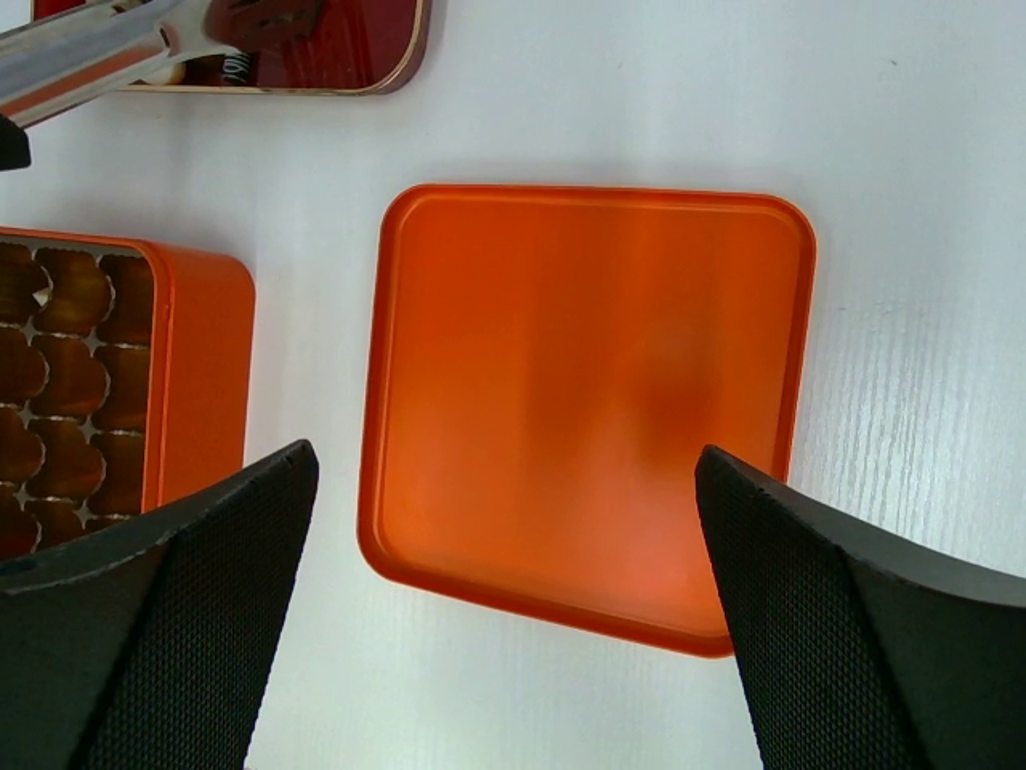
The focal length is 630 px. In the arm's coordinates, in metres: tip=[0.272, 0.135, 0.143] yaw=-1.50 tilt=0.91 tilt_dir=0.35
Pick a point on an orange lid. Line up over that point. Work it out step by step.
Orange lid: pixel (585, 403)
Spot straight below the gripper: (609, 422)
Gap right in the image ≈ -0.009 m
Gap up in the image ≈ 0.008 m
Image right, in the arm's axes = (cos(yaw), sin(yaw)) = (cos(-1.50), sin(-1.50)) = (0.071, -0.997)
Image up, in the arm's axes = (-sin(yaw), cos(yaw)) = (0.997, 0.071)
Move = gap right · image right + gap up · image up = -0.009 · (0.071, -0.997) + 0.008 · (0.997, 0.071) = (0.007, 0.010) m
Goal = tip + move = (0.272, 0.135) + (0.007, 0.010) = (0.279, 0.145) m
Distance to move = √(0.007² + 0.010²) = 0.012 m
Lined up before moving (within 0.02 m)? 0.012 < 0.02, so yes
